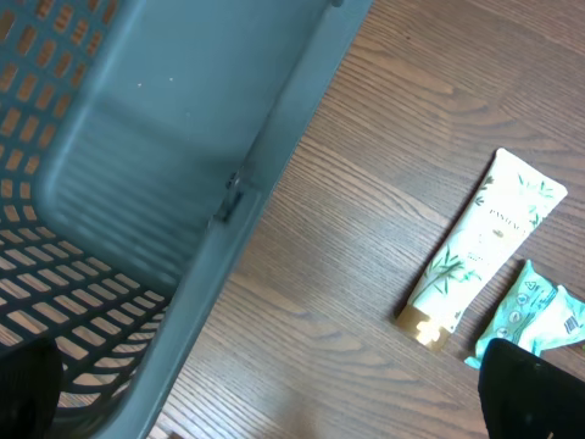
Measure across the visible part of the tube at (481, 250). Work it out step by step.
Actual size ≈ 21.2 cm
Edges: (423, 345), (533, 169)
Size in the image = √((533 − 423)² + (345 − 169)²) = 208 px
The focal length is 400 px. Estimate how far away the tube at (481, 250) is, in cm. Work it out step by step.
Depth = focal length × actual size ÷ size in the image = 400 × 21.2 ÷ 208 = 40.8 cm
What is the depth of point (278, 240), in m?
0.44
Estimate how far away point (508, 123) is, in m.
0.41
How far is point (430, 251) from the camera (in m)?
0.42
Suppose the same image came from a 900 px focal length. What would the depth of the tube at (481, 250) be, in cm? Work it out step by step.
Depth = focal length × actual size ÷ size in the image = 900 × 21.2 ÷ 208 = 91.7 cm
